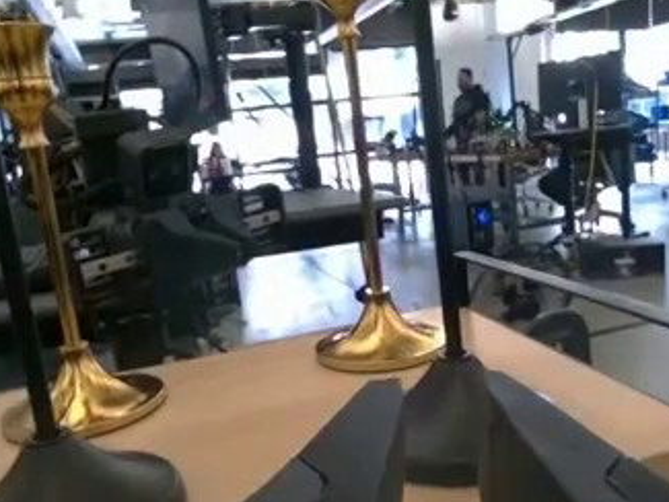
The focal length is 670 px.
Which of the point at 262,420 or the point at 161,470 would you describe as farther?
the point at 262,420

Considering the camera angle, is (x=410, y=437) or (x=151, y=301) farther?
(x=151, y=301)

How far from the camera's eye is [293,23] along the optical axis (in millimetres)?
1402

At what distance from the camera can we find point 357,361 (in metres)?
0.307

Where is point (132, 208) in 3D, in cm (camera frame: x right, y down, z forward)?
(-15.1, -3.1, 51.6)

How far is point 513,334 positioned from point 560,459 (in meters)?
0.268

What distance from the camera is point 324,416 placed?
26.2 centimetres

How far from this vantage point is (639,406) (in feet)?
0.755

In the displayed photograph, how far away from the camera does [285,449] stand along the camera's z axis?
0.780 ft

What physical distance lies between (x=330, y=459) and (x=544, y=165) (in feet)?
15.425

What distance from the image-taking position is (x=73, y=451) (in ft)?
0.683

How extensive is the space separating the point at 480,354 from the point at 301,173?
3.970ft

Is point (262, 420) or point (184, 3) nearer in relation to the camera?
point (262, 420)

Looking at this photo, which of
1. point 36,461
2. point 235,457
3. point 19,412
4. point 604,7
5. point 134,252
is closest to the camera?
point 36,461

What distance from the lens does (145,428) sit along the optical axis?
274mm

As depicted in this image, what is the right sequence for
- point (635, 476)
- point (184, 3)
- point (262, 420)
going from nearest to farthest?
point (635, 476)
point (262, 420)
point (184, 3)

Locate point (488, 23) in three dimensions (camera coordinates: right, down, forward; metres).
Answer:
(1.084, -1.581, 4.650)

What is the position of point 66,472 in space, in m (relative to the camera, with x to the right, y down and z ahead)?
(-0.080, 0.067, 0.201)

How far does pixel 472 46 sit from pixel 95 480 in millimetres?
4816

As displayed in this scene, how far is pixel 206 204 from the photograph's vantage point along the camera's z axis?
520mm

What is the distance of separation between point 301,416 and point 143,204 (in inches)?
11.84

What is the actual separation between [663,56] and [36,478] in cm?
529.1

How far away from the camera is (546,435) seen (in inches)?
3.09
